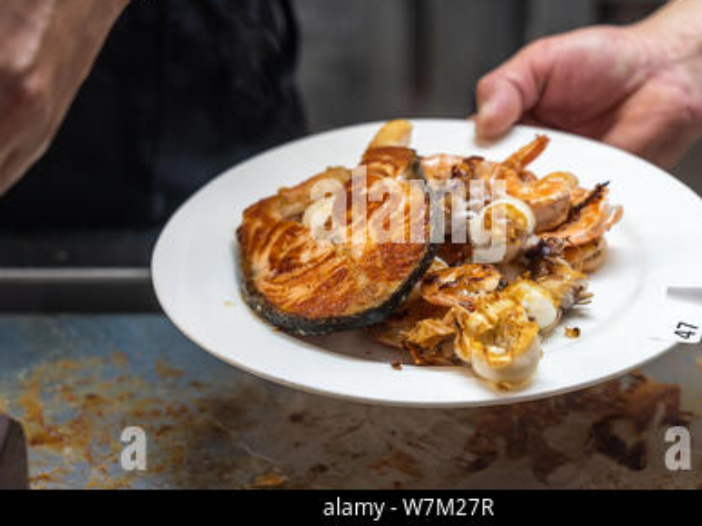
the white plate distance from lens (inches): 26
estimated 3D distance, the number tag at x=684, y=314 to the grilled fish steak at x=345, y=262 (inches): 6
range to the grilled fish steak (inches): 26
